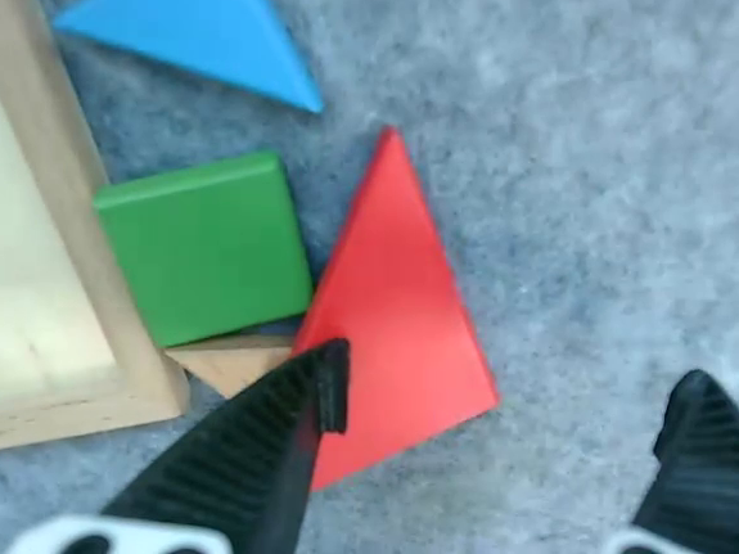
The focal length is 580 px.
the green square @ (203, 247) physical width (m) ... 0.036
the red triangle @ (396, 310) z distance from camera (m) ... 0.120
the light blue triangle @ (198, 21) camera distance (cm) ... 9.3
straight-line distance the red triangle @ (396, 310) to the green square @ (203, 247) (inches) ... 1.6
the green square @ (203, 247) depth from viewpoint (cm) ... 11.1
